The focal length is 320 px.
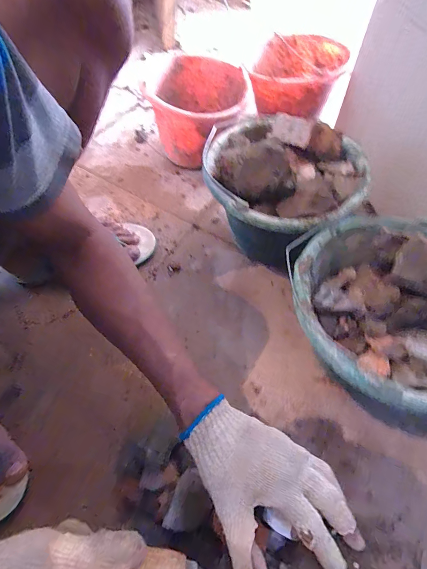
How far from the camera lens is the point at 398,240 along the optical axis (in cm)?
45.0

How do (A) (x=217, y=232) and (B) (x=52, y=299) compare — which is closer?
(B) (x=52, y=299)

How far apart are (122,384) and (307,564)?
1.094 feet

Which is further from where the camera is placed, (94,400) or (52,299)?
(52,299)

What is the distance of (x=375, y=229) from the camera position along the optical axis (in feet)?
1.520

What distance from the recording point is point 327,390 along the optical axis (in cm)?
49.9

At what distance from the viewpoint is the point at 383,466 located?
448mm

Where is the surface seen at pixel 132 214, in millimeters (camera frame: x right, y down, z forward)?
(-175, -152, 693)

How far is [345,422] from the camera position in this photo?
0.478m

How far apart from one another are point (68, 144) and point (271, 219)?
279mm

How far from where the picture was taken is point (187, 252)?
641 mm

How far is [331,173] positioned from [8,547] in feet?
1.862

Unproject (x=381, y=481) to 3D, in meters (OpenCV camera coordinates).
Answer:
(0.230, 0.270, 0.438)

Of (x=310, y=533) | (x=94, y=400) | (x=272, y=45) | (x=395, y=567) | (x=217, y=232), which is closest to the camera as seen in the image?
(x=310, y=533)

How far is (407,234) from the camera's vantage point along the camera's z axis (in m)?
0.445

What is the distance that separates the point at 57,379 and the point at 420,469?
55.9 centimetres

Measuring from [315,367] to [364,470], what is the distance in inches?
5.93

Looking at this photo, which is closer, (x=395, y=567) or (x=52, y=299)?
(x=395, y=567)

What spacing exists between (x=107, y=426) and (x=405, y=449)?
435 millimetres

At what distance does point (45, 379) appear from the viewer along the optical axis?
52.5 cm

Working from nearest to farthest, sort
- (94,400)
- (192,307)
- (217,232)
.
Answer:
(94,400), (192,307), (217,232)

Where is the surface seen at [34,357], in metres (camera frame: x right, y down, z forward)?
(-0.304, 0.123, 0.543)

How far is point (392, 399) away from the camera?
1.109 ft
